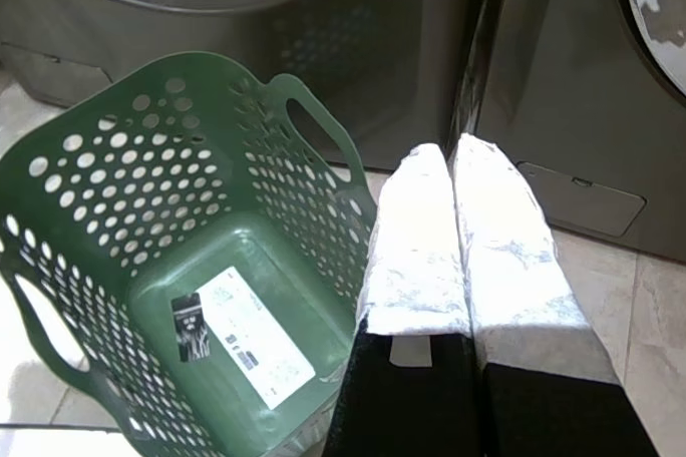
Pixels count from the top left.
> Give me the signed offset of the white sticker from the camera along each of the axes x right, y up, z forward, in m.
(-0.175, -0.212, 0.841)
